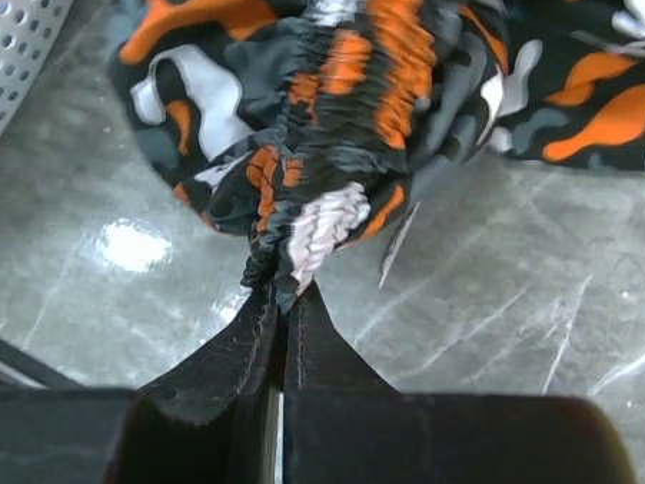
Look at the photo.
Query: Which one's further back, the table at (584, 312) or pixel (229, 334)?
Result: The table at (584, 312)
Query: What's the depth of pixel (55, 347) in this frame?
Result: Approx. 27.4 cm
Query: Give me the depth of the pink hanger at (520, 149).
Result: Not in view
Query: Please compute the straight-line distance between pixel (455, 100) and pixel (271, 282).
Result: Approx. 6.4 cm
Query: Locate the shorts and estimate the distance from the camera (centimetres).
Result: (341, 53), 11.5 cm
